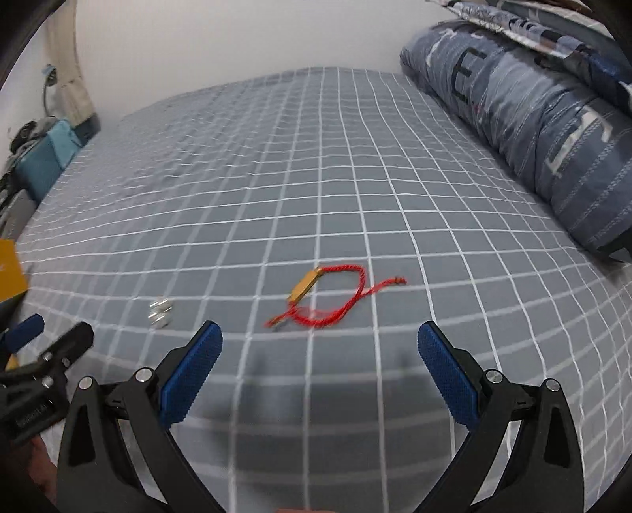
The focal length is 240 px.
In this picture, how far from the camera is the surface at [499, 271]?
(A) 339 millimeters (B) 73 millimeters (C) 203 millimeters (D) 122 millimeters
C

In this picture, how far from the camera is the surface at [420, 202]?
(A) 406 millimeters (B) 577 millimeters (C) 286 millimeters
C

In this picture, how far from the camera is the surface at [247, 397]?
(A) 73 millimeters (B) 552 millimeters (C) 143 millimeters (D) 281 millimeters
C

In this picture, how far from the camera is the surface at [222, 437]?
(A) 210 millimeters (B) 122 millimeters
B

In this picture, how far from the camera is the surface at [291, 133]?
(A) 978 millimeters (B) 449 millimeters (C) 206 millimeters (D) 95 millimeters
B

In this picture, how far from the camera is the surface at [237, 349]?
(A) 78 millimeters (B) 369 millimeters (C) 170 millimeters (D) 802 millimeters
C

